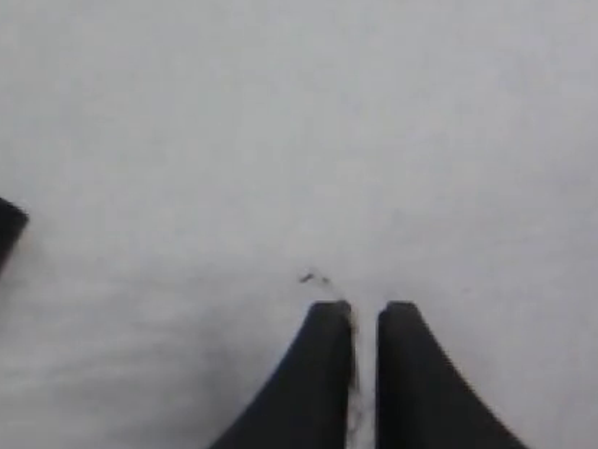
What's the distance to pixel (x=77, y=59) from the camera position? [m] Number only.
0.134
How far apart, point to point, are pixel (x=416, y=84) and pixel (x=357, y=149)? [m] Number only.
0.024
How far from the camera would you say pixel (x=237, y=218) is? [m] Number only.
0.146
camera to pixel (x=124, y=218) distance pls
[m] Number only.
0.137
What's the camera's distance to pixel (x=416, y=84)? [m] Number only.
0.166
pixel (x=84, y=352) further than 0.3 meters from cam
No
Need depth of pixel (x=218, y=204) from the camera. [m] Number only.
0.145
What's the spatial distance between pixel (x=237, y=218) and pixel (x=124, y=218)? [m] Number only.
0.022
